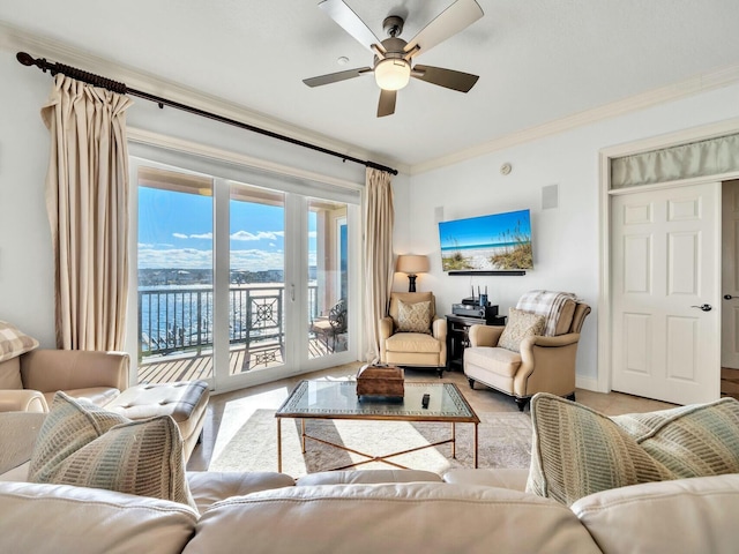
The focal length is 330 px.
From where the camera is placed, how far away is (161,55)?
235 centimetres

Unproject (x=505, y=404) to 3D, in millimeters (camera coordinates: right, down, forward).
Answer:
(1179, 1108, 2852)

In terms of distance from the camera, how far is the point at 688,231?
9.16ft

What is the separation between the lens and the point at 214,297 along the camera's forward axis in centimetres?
312

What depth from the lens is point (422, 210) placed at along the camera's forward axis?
15.3 feet

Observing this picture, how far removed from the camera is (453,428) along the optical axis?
202 cm

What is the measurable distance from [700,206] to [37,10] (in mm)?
4889

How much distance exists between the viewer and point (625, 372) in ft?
10.2

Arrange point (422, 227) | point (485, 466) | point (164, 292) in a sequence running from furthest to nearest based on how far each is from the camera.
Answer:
point (422, 227) → point (164, 292) → point (485, 466)

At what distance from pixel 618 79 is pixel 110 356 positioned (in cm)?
421

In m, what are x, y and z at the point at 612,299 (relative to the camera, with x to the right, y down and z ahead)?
(2.36, 0.22, 3.18)

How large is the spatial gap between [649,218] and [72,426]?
4.01 meters

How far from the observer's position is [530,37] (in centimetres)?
215

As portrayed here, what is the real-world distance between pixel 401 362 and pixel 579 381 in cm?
179

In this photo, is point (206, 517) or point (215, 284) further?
point (215, 284)

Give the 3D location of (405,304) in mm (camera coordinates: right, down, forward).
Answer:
(455, 339, 4105)

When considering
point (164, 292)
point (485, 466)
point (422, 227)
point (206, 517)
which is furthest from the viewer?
point (422, 227)

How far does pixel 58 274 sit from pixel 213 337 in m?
1.24

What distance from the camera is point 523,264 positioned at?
11.7 feet

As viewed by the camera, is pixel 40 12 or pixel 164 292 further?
pixel 164 292

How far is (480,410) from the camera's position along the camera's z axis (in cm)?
274

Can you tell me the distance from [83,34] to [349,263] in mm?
2985

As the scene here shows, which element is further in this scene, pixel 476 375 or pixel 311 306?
pixel 311 306
